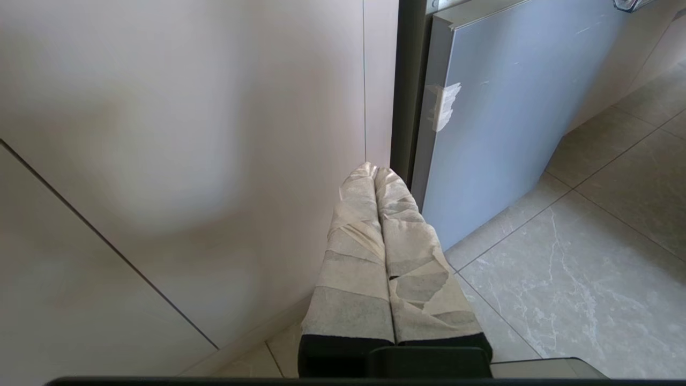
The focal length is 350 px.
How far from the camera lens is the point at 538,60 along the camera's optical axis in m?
0.711

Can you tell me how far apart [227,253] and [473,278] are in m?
0.773

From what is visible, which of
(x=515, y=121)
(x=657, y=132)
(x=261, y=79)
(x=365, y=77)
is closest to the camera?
(x=261, y=79)

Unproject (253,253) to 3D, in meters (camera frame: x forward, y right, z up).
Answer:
(0.712, -0.174, -0.117)

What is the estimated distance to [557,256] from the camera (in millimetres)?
1128

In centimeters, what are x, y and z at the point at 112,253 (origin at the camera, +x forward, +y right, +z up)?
(51.7, -33.2, -8.6)

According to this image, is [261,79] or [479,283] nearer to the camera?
[261,79]

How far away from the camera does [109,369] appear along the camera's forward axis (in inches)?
26.59

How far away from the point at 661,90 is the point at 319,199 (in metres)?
1.779

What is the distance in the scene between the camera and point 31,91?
1.139ft

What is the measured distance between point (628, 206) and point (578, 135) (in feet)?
1.159

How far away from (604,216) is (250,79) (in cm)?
129.1

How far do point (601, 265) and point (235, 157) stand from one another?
116.7 centimetres

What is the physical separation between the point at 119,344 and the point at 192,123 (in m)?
0.470

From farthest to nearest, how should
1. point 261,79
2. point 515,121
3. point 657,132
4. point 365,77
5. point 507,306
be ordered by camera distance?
point 657,132 > point 507,306 > point 515,121 > point 365,77 > point 261,79

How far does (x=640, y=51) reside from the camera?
125.8 centimetres

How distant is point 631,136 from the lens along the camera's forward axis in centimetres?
142.2

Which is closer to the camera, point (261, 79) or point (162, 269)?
point (261, 79)

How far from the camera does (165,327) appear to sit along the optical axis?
27.56 inches

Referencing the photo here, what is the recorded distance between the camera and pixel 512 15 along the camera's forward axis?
1.880 feet

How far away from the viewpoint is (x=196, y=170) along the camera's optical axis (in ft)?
1.677

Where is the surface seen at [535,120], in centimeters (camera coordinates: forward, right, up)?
(89.2, 49.5, 18.6)

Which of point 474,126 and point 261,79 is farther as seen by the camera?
point 474,126
